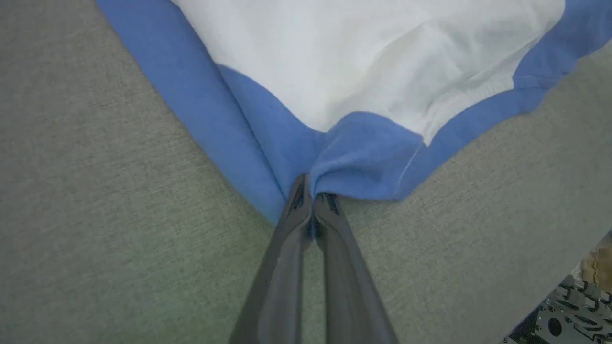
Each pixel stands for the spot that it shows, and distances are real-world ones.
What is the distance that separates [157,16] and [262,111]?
9.0 centimetres

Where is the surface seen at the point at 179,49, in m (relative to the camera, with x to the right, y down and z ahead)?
(-0.072, -0.065, 0.132)

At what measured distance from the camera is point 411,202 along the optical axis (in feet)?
0.431

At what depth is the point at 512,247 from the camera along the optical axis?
13.7 centimetres

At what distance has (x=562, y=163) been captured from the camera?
0.528 feet

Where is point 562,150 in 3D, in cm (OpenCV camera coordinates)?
(18.9, -1.0, 16.3)

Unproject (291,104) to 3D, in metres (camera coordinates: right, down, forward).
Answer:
(-0.007, -0.033, 0.129)

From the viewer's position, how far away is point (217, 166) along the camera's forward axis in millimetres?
119

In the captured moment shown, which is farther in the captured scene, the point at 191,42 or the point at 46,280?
the point at 191,42

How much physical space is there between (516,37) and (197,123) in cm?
20.8

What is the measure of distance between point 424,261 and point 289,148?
0.095 metres

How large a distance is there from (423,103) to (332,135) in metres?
0.062

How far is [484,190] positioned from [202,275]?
0.542ft

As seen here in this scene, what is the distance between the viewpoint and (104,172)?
0.360ft

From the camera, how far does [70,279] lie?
0.315 ft

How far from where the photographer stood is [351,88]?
0.442ft

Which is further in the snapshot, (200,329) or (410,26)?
(410,26)

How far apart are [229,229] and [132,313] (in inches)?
2.07

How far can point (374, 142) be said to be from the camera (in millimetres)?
108

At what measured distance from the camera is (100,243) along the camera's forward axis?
10.1 centimetres

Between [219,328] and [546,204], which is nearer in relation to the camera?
[219,328]
